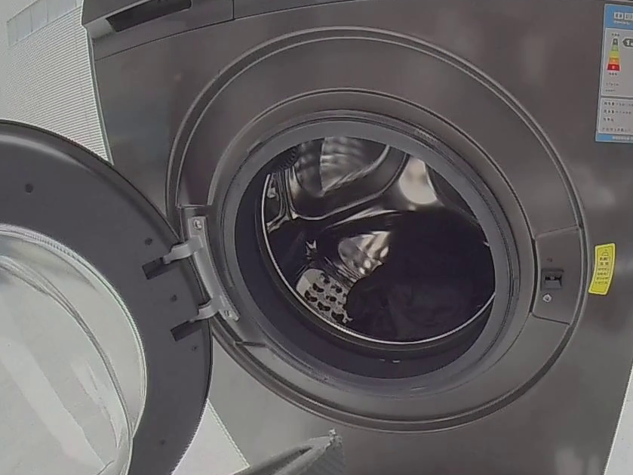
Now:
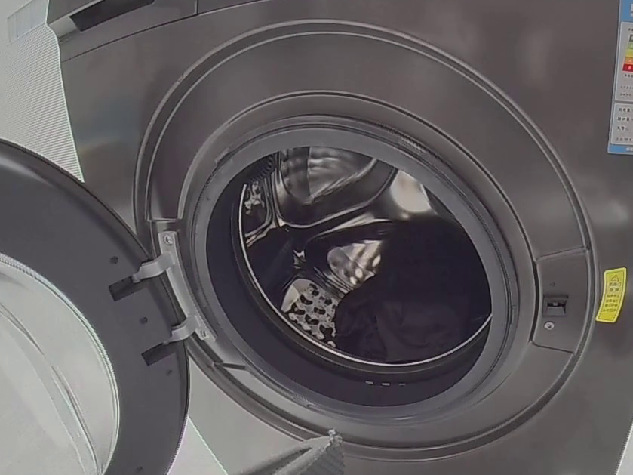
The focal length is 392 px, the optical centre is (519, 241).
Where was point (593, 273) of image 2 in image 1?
[585, 250]
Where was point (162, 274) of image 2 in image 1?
[190, 256]
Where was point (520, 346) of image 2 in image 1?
[521, 317]
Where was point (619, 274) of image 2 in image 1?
[608, 250]
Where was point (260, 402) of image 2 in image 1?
[278, 379]
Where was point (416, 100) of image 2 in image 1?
[429, 96]
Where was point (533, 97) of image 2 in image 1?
[530, 93]
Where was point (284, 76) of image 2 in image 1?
[312, 75]
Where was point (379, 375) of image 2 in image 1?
[390, 352]
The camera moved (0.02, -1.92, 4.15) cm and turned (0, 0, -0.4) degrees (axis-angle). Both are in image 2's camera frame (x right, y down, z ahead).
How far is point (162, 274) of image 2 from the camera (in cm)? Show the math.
Match in image 1: (190, 256)
Lens distortion: too large to triangulate
Depth by eye ≈ 31.0 cm
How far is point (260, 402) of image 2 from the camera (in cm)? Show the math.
Match in image 1: (278, 379)
Lens distortion: too large to triangulate
Depth by eye ≈ 40.3 cm
